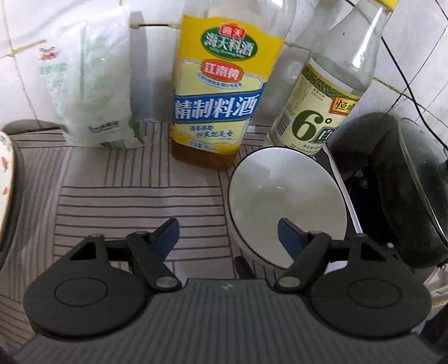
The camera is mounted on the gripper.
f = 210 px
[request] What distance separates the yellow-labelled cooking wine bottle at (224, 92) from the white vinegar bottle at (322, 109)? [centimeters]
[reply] 9.1 centimetres
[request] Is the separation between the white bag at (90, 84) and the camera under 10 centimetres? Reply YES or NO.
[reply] NO
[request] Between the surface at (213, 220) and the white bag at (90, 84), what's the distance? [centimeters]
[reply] 19.0 centimetres
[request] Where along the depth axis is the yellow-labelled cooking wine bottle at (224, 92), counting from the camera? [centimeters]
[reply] 16.3 centimetres
